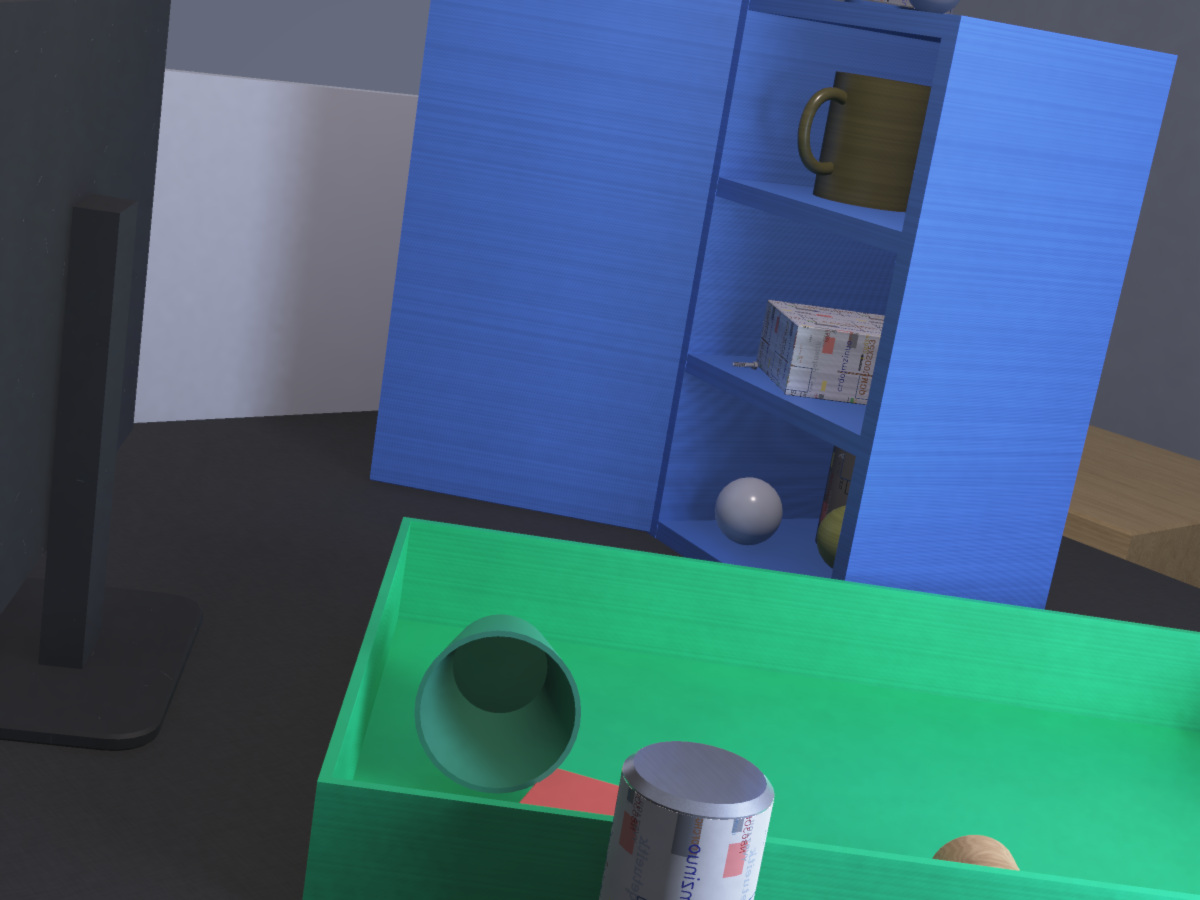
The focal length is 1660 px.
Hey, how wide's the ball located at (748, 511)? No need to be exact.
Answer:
Something like 5 cm.
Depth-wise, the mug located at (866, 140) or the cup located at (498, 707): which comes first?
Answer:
Pretty sure it's the cup.
